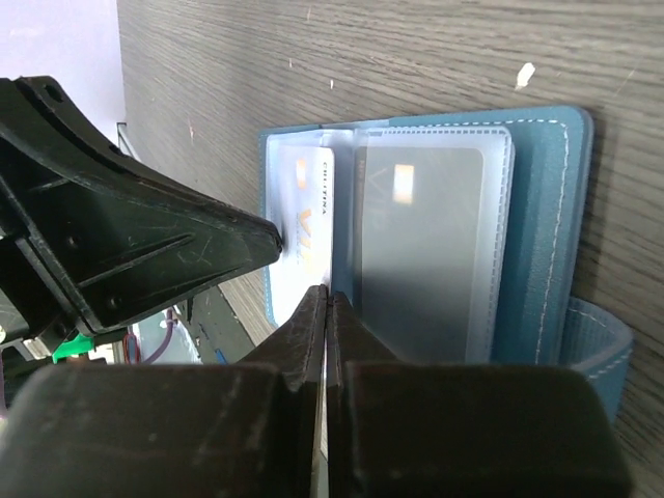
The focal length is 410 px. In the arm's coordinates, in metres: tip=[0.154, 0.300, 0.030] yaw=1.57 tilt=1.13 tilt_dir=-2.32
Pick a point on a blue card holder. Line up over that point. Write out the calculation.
Blue card holder: at (545, 327)
Where the gripper would land: (361, 290)
Offset right in the picture ≈ 0.074 m
Offset up in the picture ≈ 0.013 m, after correcting for the viewing angle (in raw pixels, the point is below the landing spot)
Picture right, in the arm's axes = (cos(yaw), sin(yaw)) = (cos(1.57), sin(1.57)) = (0.001, 1.000)
Picture up, in the arm's axes = (-sin(yaw), cos(yaw)) = (-1.000, 0.001)
Move = offset right * picture right + offset up * picture up = 0.074 * (0.001, 1.000) + 0.013 * (-1.000, 0.001) = (-0.013, 0.074) m
Goal = tip + move = (0.154, 0.300) + (-0.013, 0.074) = (0.141, 0.374) m
Distance to move = sqrt((-0.013)^2 + 0.074^2) = 0.075 m
Lined up before moving (within 0.02 m)? 0.075 >= 0.02, so no
